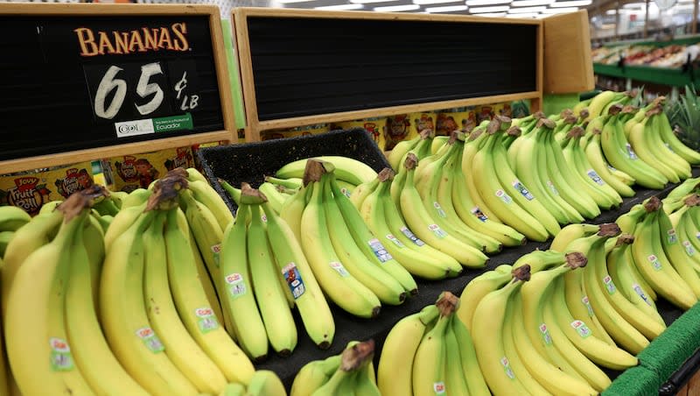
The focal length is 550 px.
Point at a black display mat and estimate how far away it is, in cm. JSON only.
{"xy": [383, 63], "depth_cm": 108.2}
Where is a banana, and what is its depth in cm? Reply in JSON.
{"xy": [199, 307], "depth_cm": 54.3}
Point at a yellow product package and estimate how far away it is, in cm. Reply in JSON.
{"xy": [147, 167], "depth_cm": 88.4}
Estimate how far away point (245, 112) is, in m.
0.948
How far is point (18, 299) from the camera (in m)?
0.465
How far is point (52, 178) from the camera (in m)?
0.805
